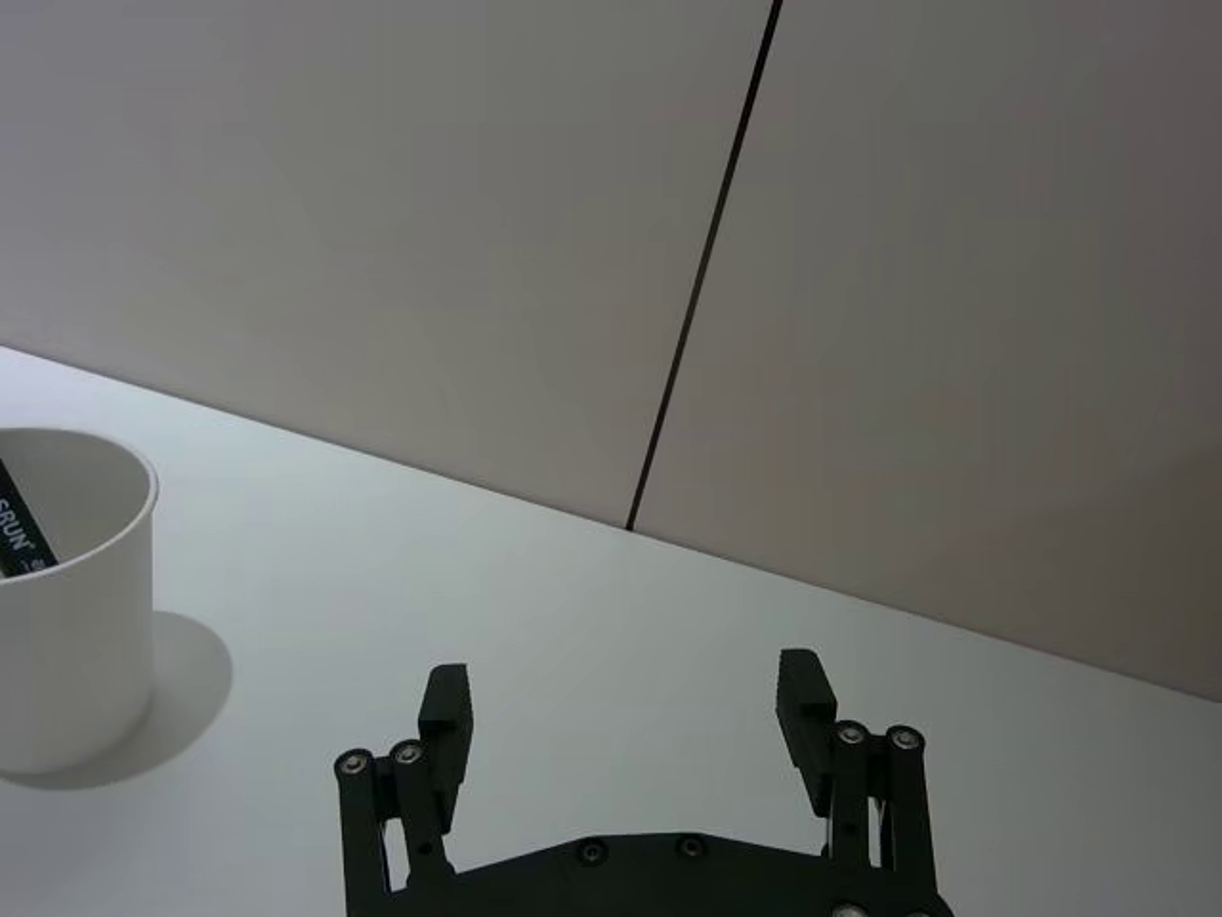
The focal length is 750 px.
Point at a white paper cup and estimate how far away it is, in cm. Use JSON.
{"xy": [79, 616], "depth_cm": 24.9}
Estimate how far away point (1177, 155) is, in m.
0.32
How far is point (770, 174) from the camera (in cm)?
36.3
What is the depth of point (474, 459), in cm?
48.9
